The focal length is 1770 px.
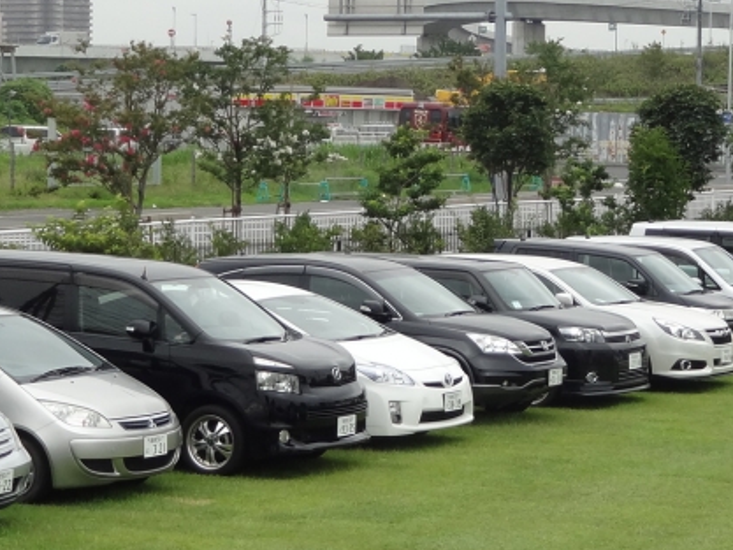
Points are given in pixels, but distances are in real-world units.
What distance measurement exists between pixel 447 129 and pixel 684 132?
18.3 ft

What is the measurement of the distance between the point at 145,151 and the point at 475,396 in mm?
16717

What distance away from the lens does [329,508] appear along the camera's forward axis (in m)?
14.0

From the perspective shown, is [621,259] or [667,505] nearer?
[667,505]

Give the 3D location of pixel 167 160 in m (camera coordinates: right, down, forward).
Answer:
(-7.19, -4.15, 64.60)

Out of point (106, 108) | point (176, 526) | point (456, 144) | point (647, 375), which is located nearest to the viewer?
point (176, 526)

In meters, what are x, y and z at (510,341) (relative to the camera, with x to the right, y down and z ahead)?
(1.50, 0.70, 18.38)

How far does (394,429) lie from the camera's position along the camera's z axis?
1652 cm

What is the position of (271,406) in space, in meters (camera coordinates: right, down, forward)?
(-0.80, 1.12, 15.16)

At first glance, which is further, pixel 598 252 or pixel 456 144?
pixel 456 144

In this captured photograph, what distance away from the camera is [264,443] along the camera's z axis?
1529 cm

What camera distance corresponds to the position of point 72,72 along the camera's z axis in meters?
36.4

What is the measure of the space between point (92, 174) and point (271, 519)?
20.9 metres

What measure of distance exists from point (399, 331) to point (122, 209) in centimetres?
887

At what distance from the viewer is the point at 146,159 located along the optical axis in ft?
110

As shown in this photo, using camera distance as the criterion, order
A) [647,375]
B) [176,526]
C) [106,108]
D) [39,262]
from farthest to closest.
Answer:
1. [106,108]
2. [647,375]
3. [39,262]
4. [176,526]

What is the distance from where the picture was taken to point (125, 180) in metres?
33.6

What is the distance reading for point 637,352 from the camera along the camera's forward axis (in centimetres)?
1985

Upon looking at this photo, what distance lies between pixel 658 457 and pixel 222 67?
61.8ft

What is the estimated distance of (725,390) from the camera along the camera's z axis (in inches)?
830

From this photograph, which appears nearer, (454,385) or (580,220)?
(454,385)

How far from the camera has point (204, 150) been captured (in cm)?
3437

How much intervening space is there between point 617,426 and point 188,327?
16.6 ft
